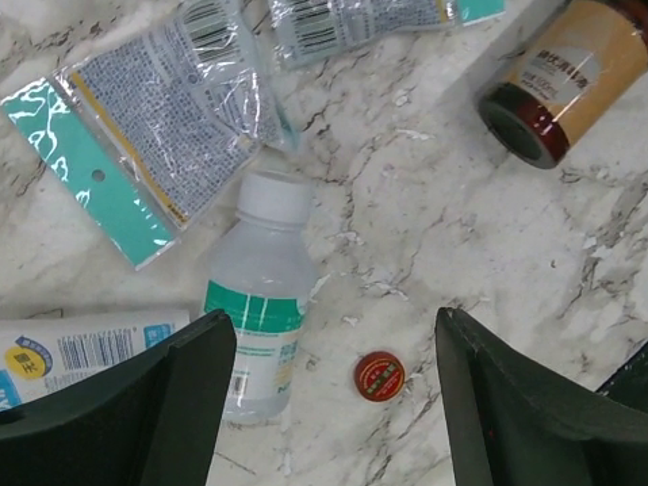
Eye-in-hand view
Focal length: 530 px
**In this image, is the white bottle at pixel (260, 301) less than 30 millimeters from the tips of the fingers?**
No.

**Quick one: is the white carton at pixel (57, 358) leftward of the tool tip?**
Yes.

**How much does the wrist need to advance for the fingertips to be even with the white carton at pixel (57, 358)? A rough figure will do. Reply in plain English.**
Roughly 25 millimeters ahead of the tips.

